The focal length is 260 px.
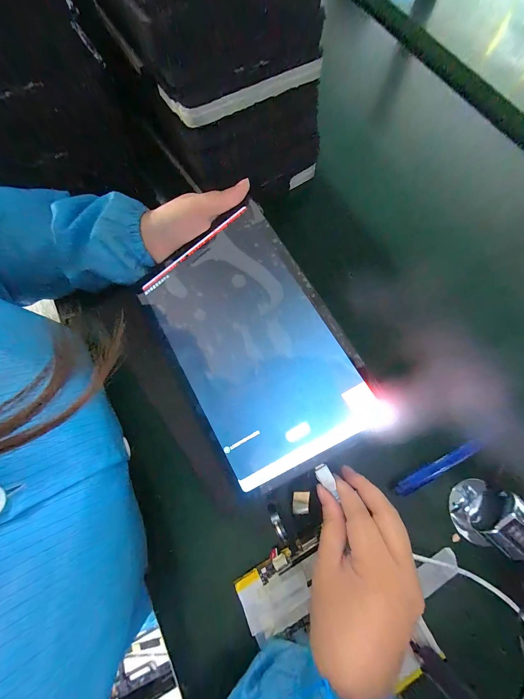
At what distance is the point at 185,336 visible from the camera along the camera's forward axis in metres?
0.254

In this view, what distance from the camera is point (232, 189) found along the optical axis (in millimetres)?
239

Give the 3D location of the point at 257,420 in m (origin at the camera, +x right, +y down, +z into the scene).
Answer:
(-0.004, 0.062, 0.228)

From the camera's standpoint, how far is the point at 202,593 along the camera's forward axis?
0.225 m

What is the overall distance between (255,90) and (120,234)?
0.599ft

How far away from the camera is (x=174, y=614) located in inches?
8.64

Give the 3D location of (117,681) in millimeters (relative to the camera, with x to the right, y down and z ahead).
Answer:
(-325, 748, 588)

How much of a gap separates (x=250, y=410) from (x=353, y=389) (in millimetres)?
89

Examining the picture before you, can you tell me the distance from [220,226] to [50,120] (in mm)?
175

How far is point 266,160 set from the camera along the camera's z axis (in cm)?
30.0

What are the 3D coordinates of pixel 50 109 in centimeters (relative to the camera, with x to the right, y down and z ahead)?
(-18.5, -20.9, 22.8)

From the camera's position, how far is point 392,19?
57.9 centimetres

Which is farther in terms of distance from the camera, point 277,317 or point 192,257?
point 192,257

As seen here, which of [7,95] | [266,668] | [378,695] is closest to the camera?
[378,695]

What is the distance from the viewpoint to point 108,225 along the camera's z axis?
0.791 feet

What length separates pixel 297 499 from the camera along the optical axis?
0.740 ft

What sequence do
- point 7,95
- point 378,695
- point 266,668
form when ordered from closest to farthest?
point 378,695 < point 266,668 < point 7,95

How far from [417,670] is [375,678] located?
0.109 meters

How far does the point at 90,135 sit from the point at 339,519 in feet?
1.351

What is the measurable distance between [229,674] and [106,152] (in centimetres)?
48.8

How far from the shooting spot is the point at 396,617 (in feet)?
0.502

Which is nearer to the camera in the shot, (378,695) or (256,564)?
(378,695)

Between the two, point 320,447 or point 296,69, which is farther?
point 296,69
